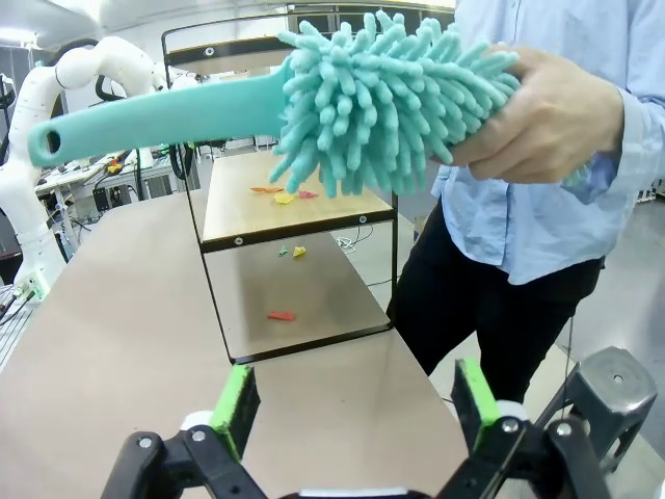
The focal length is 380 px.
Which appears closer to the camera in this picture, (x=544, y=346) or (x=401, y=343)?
(x=401, y=343)

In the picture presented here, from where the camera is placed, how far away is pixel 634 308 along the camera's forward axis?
1.678m

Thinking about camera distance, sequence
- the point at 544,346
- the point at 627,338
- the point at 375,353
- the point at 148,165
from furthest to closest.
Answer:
the point at 148,165 > the point at 627,338 > the point at 544,346 > the point at 375,353

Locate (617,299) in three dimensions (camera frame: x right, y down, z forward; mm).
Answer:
(1709, 246, 1771)

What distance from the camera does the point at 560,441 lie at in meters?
0.079

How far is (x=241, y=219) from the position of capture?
39.2 centimetres

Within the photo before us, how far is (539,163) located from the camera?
16.8cm

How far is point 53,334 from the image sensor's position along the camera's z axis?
0.485 meters

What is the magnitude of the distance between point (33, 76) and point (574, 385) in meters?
1.665

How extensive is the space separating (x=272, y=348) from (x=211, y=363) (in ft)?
0.257

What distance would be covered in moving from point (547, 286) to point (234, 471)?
550 millimetres

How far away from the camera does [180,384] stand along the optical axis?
1.307 ft

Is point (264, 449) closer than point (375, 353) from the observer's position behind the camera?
Yes

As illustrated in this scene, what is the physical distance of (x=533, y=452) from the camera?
0.082 m

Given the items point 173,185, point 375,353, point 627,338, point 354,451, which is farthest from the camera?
point 173,185

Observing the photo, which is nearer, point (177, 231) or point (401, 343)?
point (401, 343)

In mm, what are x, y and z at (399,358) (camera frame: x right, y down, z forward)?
(78, 115, 419)

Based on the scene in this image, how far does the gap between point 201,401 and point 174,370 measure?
0.071m

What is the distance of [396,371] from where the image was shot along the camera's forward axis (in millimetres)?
400

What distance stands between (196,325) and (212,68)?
34.4 cm

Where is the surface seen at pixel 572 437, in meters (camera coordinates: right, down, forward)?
(0.066, 0.049, 0.079)

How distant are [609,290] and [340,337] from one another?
87.29 inches

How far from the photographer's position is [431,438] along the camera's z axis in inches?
12.44
